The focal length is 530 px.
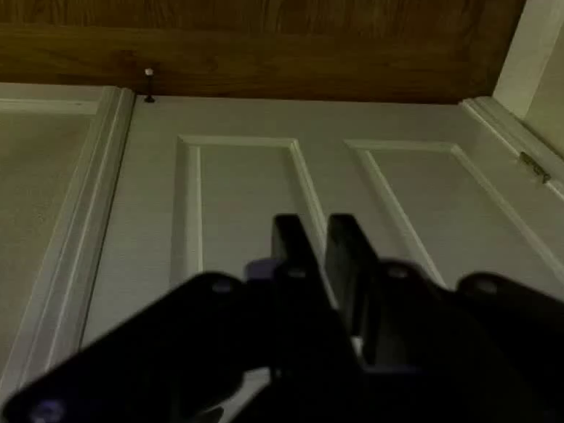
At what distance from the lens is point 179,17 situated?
1223 mm

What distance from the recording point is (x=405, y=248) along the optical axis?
89.0 cm

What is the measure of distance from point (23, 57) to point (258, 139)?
60.8 cm

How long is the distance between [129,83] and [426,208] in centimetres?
76.7

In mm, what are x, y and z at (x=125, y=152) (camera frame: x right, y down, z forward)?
(-318, -121, 1053)

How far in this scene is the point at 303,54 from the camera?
4.353ft

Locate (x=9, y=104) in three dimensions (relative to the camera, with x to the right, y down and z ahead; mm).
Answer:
(-629, -248, 1167)

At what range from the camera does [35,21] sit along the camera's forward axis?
46.24 inches

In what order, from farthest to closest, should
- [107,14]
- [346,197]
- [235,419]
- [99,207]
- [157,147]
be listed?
[107,14]
[157,147]
[346,197]
[99,207]
[235,419]

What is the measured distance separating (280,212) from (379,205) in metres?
0.186

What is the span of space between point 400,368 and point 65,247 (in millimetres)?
743

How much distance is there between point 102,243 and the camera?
2.621ft

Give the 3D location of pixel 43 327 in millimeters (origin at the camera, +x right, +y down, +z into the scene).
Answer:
(-294, 144, 632)

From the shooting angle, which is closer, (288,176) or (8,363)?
(8,363)

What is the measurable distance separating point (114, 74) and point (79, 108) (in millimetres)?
143

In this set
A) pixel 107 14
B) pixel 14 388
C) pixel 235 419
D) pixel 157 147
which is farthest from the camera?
pixel 107 14

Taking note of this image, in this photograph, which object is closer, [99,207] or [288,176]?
[99,207]

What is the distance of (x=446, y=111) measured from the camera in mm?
1427

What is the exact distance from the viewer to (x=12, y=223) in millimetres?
810

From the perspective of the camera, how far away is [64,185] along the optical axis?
0.919 metres

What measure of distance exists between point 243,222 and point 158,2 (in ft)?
2.037

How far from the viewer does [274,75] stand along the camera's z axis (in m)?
1.346

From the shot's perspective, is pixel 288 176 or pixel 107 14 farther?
pixel 107 14
